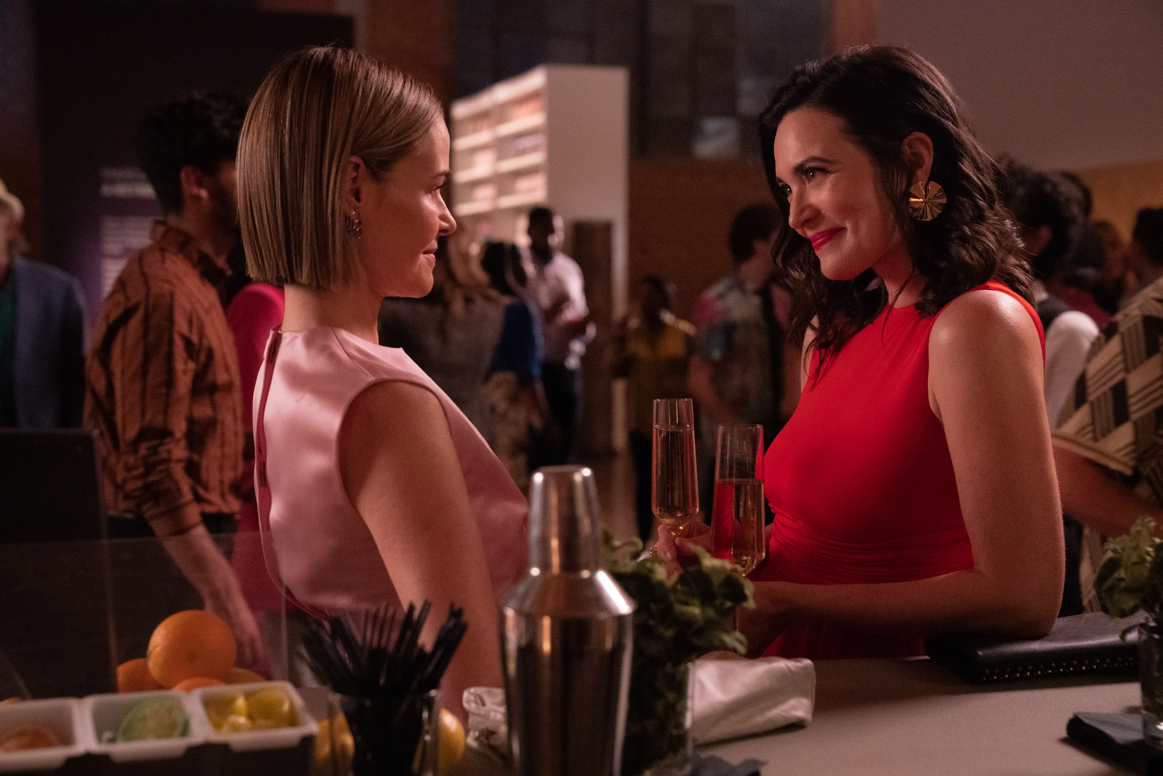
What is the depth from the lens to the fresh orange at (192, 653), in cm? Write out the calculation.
Edge pixels: (147, 650), (236, 650)
Physical span across the view ≈ 7.5 cm
Span in the image = 236 - 147 = 89 px
Focal length ≈ 1870 px
Distance from the camera = focal length · physical span / span in the image = 1870 · 7.5 / 89 = 157.6 cm
